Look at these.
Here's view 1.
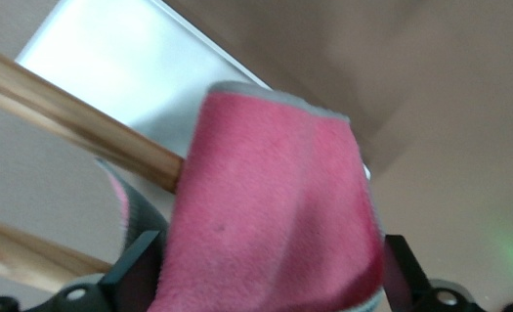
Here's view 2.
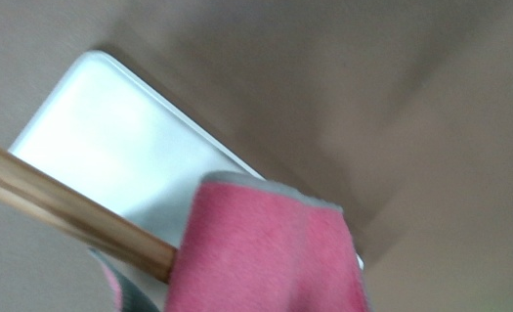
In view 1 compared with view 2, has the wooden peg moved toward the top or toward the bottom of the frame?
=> toward the top
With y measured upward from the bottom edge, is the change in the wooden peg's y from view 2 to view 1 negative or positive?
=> positive
